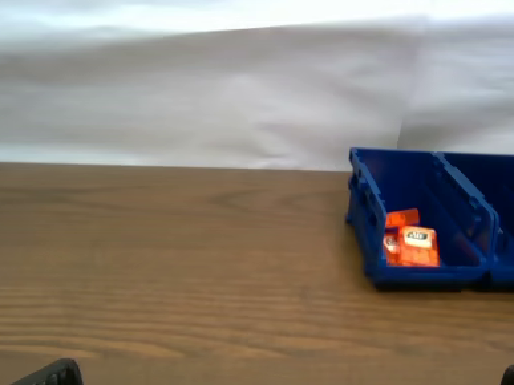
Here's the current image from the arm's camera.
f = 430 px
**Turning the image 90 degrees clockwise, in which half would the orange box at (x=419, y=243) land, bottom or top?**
bottom

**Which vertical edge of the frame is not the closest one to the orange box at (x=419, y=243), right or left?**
left

